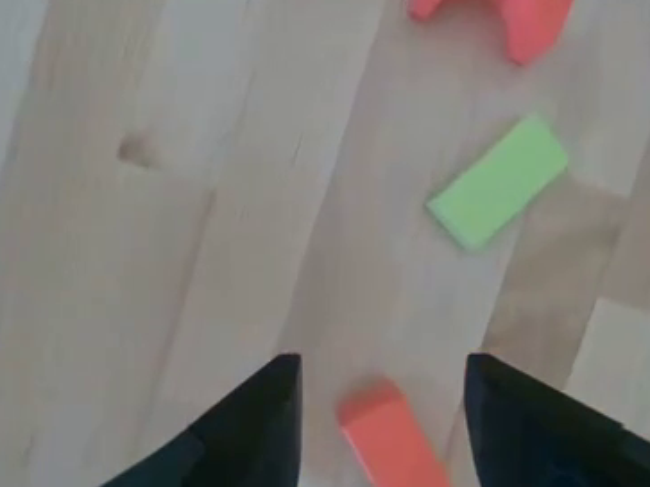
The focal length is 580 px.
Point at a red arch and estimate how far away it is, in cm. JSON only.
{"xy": [500, 2], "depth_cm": 25.6}
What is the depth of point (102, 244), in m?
0.27
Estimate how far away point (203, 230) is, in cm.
26.8
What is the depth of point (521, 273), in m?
0.28
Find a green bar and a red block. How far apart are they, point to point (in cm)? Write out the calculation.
Green bar: pixel (496, 179), depth: about 26.1 cm
Red block: pixel (396, 459), depth: about 25.1 cm
Difference across the image: about 13.1 cm
Depth difference = 26.1 - 25.1 = 1.0 cm
Distance = sqrt(difference across the image^2 + depth difference^2) = sqrt(13.1^2 + 1.0^2) = 13.1 cm
